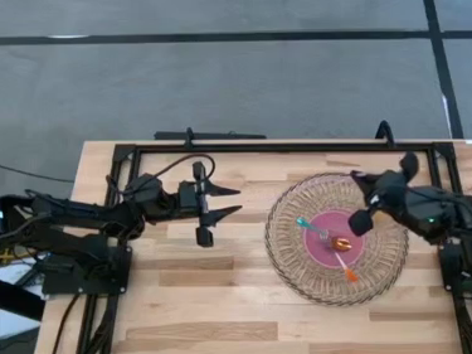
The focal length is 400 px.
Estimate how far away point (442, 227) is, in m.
0.74
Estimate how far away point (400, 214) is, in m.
0.75
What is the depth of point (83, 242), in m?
0.88
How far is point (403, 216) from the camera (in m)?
0.75
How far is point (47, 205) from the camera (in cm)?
72.3
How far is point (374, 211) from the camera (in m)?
0.79
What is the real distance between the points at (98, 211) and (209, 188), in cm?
22.4
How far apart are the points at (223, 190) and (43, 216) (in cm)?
33.4
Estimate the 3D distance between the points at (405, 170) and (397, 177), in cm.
7.5
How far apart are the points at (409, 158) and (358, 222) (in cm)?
16.6
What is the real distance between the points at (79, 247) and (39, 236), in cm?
9.8
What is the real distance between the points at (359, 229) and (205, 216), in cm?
31.4
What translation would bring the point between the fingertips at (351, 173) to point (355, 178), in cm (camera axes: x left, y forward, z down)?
-0.5, -1.7, 1.2
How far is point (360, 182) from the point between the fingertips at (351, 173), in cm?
3.6
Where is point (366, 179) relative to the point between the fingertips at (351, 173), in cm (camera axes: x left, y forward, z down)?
-2.7, -2.1, 1.5
